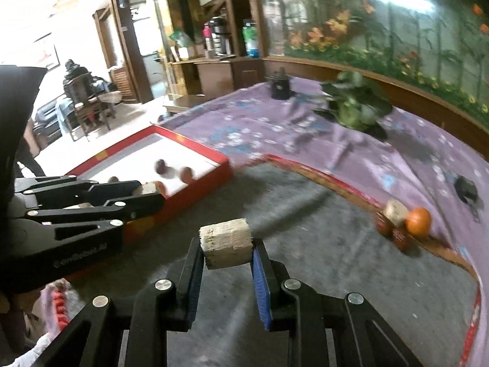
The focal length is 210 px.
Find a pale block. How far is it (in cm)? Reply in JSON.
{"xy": [225, 243], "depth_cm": 11.0}
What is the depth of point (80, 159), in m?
2.243
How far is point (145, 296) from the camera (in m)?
0.070
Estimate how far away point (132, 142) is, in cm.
42.4
